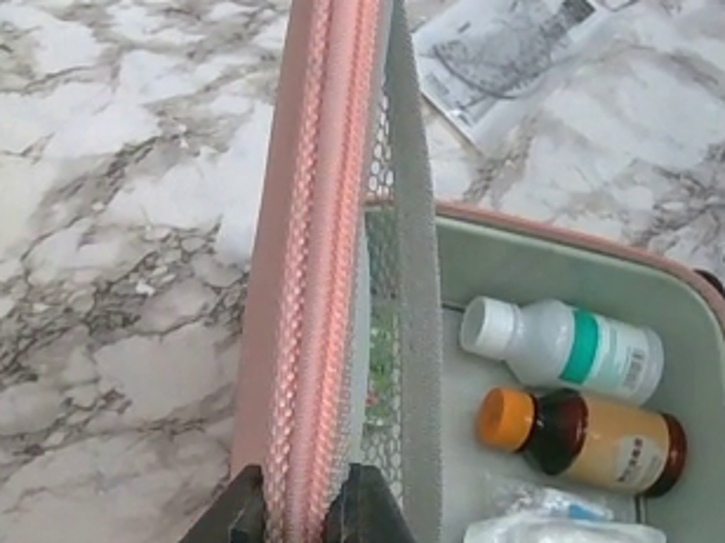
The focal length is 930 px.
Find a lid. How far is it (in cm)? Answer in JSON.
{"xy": [507, 417], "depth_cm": 43.9}
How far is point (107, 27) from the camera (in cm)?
48.0
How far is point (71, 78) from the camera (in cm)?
46.2
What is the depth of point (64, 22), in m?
0.471
